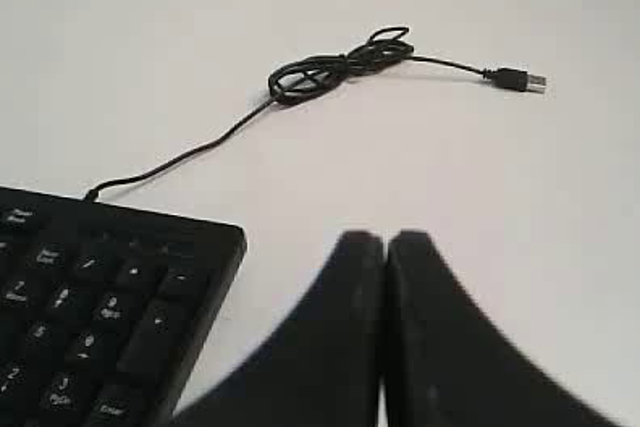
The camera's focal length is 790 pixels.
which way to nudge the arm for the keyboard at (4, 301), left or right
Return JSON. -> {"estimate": "left"}
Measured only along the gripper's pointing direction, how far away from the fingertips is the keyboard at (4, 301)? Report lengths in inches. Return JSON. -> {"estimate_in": 6.3}
